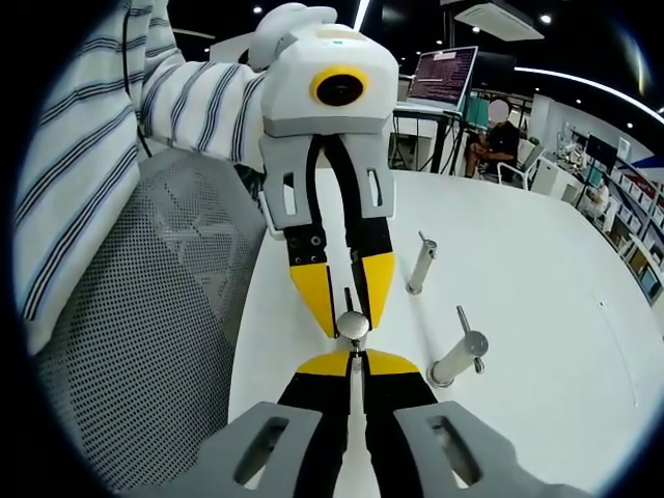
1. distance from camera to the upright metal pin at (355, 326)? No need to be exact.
12 centimetres.
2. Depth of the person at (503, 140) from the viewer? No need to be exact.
148 centimetres.
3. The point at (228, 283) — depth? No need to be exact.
22 centimetres.
